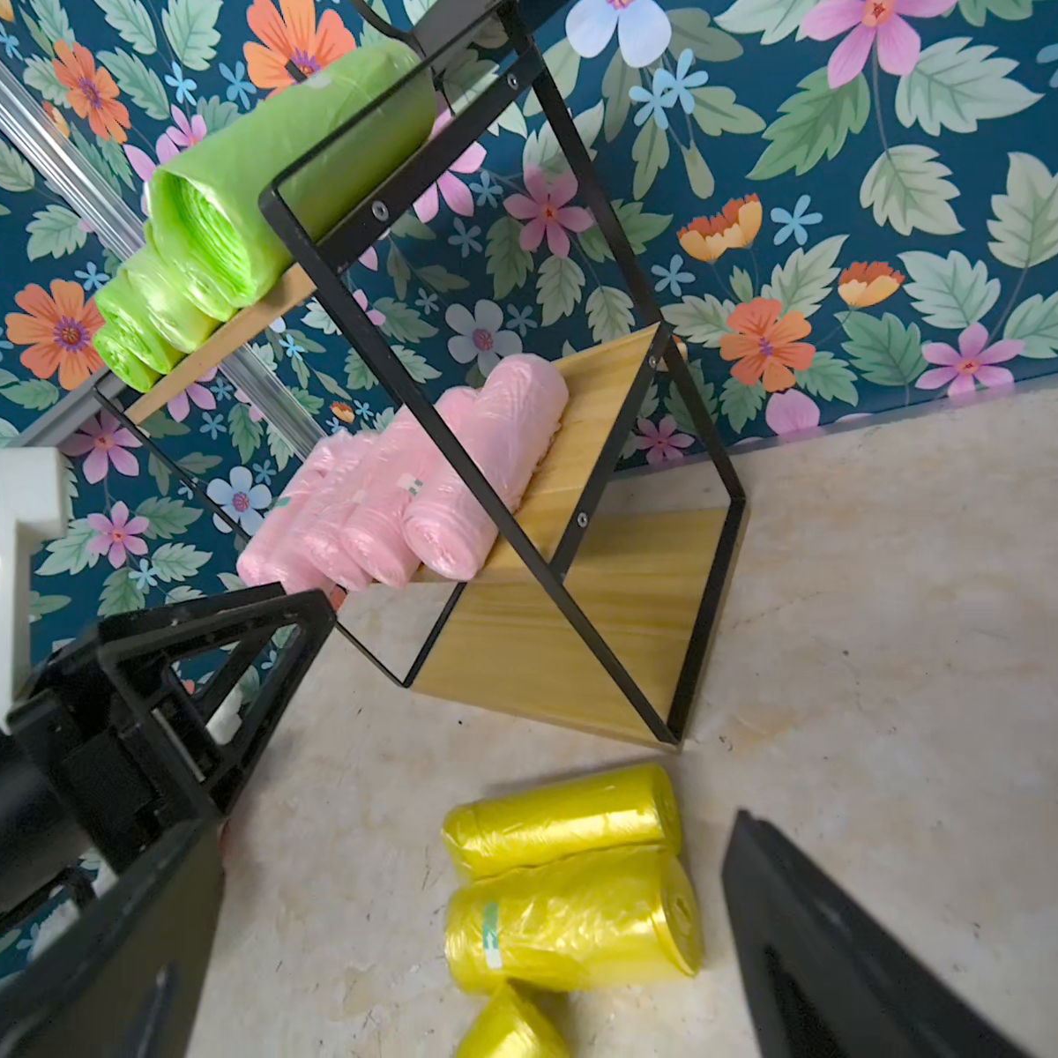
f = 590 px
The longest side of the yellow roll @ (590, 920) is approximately 0.138 metres.
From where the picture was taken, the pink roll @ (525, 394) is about 0.360 metres away.
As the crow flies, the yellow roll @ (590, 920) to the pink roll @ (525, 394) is 0.266 metres.
